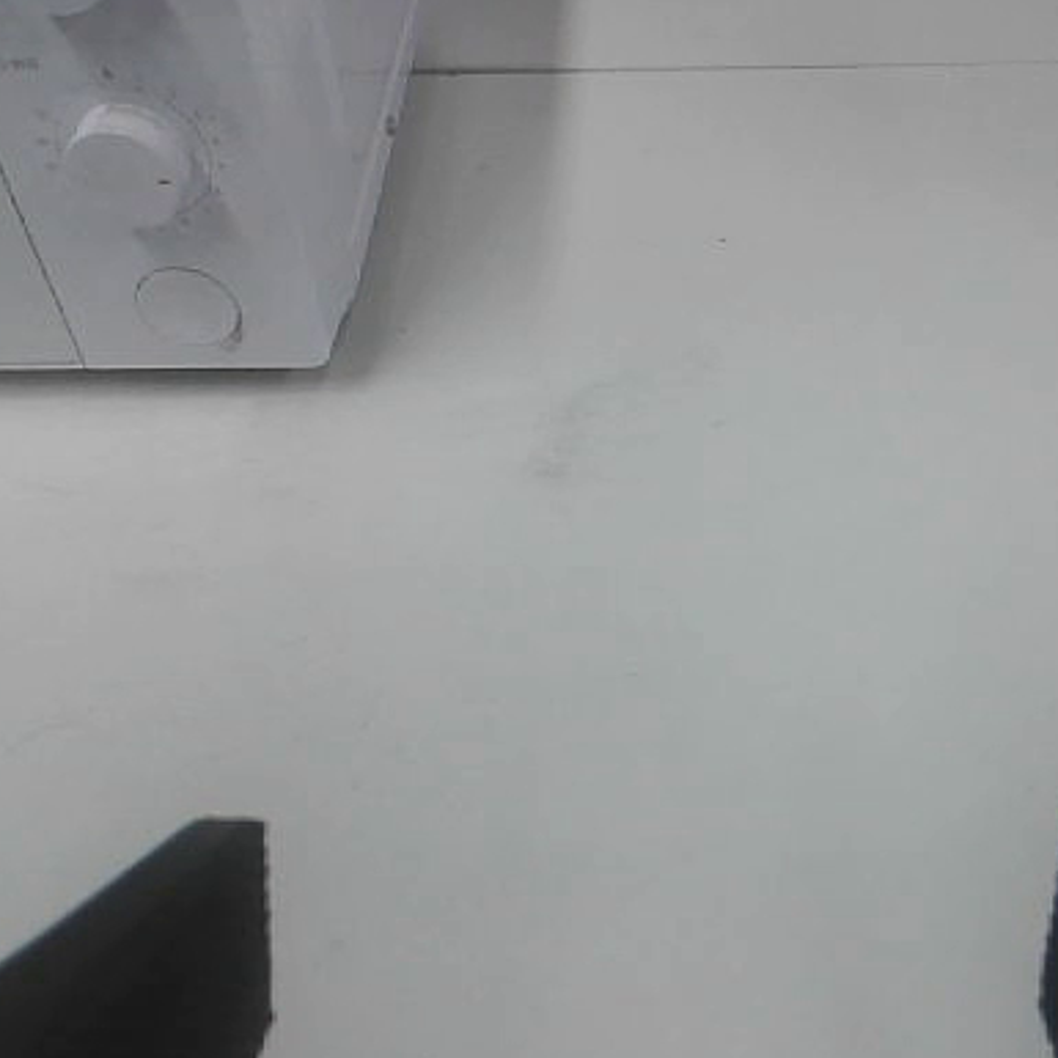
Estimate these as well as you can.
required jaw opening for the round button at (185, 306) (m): 0.04
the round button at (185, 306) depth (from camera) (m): 0.50
